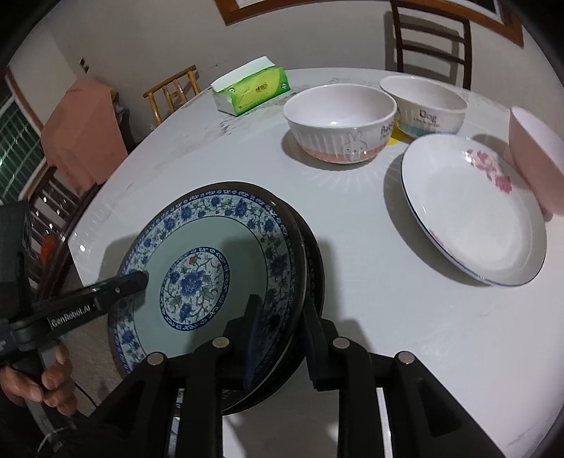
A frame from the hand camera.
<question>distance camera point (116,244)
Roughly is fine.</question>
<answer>approximately 10 inches</answer>
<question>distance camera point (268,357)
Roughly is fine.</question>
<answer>approximately 4 inches</answer>
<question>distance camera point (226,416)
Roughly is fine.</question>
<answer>approximately 5 inches</answer>
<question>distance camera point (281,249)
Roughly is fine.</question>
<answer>approximately 5 inches</answer>
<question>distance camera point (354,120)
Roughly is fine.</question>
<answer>approximately 9 inches</answer>
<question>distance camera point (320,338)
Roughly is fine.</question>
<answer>approximately 3 inches</answer>
